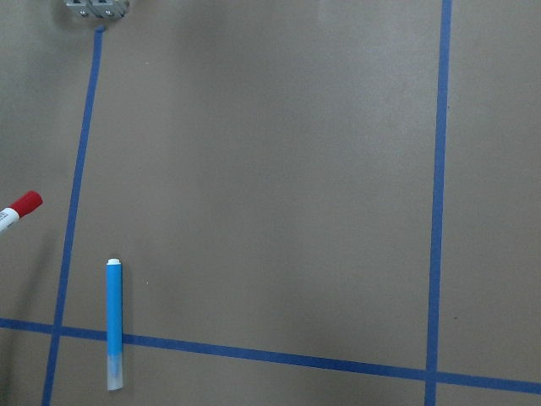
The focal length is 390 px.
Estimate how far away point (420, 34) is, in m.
0.42
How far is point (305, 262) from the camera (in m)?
0.40
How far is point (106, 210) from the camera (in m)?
0.44
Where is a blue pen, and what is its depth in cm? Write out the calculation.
Pixel: (113, 270)
Edges: (113, 259), (115, 389)
Apparent size = sqrt((115 - 113)**2 + (389 - 259)**2) = 130 px
Real size ~ 13.3 cm
Distance = focal length * real size / apparent size = 390 * 13.3 / 130 = 39.9 cm
